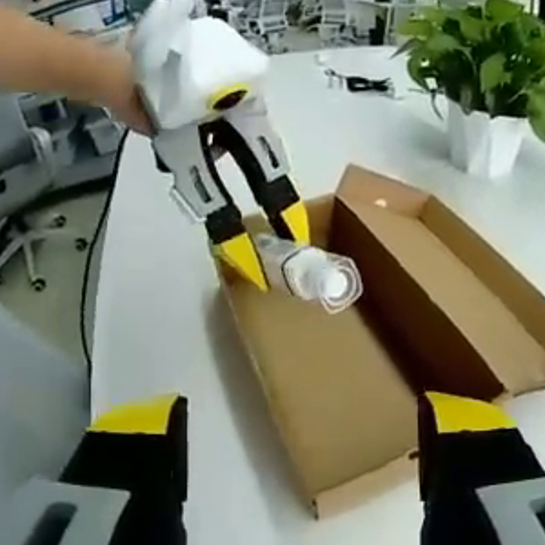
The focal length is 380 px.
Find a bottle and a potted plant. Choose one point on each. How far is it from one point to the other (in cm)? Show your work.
Bottle: at (309, 273), depth: about 22.3 cm
Potted plant: at (507, 69), depth: about 49.2 cm
Gap in the image plane: about 41.5 cm
Depth gap = 49.2 - 22.3 = 26.9 cm
Distance = sqrt(gap in the image plane^2 + depth gap^2) = sqrt(41.5^2 + 26.9^2) = 49.5 cm
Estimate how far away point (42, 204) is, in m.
2.126
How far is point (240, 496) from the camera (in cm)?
25.8
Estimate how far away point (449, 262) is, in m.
0.445
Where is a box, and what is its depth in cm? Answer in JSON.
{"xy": [447, 318], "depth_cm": 29.5}
